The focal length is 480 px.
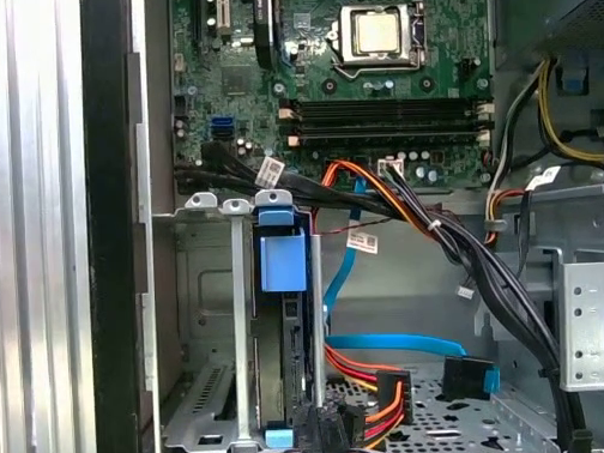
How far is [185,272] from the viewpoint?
1.226 feet

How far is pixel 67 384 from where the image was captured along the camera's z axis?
379mm

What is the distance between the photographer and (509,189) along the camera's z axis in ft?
1.144

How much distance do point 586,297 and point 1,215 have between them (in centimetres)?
40.8

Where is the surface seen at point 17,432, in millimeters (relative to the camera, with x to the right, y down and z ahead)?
(-235, 170, 376)

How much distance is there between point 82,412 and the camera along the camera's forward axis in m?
0.379

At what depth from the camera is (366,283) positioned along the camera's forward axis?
1.265 ft

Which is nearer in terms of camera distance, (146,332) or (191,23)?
(146,332)

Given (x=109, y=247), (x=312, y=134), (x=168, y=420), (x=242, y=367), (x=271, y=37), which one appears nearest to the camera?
(x=109, y=247)

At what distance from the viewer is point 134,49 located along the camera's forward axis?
211mm

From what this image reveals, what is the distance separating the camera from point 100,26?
20.5 centimetres

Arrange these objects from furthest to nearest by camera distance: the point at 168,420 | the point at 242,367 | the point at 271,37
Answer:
the point at 271,37 > the point at 168,420 > the point at 242,367

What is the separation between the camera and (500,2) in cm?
37.5

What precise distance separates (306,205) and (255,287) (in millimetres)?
98

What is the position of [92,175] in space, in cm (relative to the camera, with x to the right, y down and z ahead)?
(-9.1, -2.2, 20.4)

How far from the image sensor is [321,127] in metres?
0.358

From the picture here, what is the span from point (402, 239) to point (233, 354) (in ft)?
0.539

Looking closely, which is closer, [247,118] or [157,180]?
[157,180]

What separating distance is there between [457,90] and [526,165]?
8.2 cm

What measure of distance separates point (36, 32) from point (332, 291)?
0.315 m

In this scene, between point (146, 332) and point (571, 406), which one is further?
point (571, 406)

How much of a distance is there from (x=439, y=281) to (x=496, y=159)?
0.342 feet

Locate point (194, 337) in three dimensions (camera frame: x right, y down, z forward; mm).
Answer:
(-85, 88, 372)
